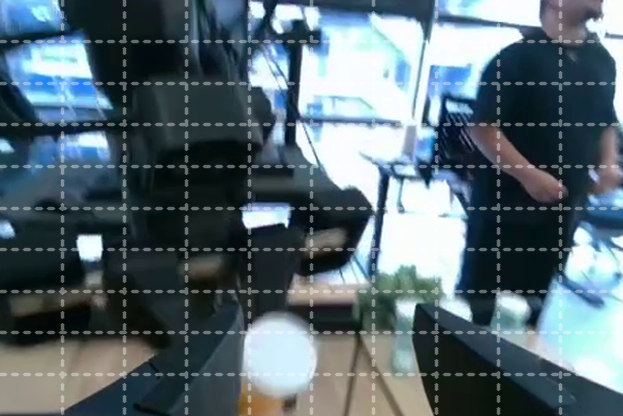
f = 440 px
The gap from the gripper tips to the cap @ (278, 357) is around 5.1 cm.
